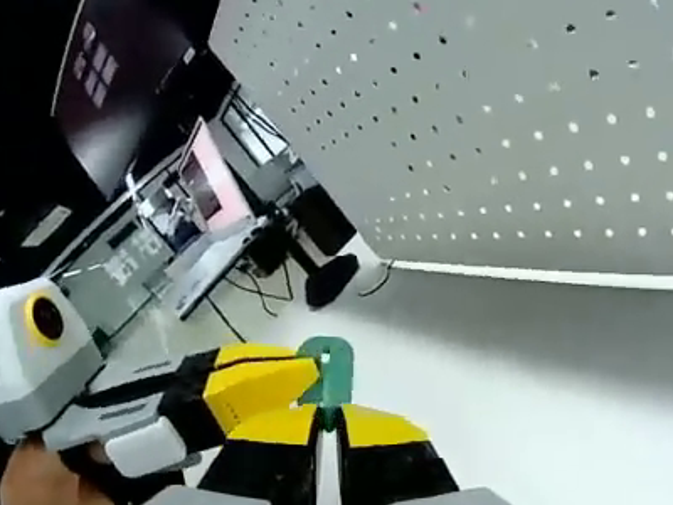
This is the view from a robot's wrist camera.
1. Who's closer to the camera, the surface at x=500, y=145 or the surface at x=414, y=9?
The surface at x=414, y=9.
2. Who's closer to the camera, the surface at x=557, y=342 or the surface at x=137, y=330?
The surface at x=557, y=342.
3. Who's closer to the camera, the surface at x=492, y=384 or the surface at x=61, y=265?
The surface at x=492, y=384.
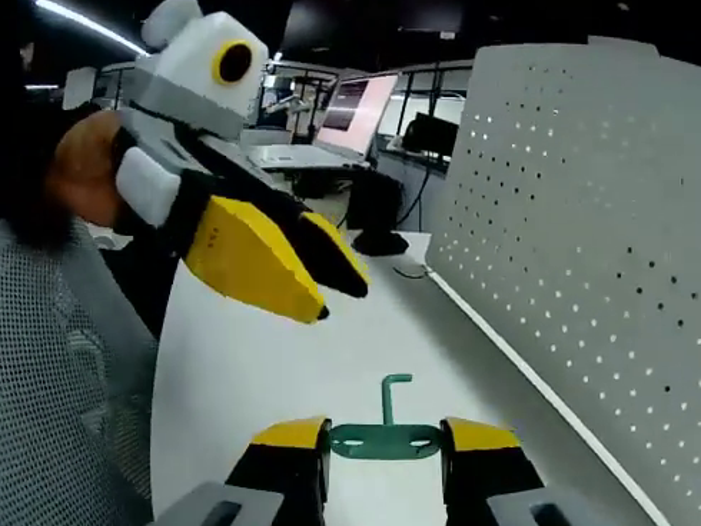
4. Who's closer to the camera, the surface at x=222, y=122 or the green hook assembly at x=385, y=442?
The green hook assembly at x=385, y=442.
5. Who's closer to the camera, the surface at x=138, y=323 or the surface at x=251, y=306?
The surface at x=138, y=323.
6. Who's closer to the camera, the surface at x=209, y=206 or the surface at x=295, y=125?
The surface at x=209, y=206.
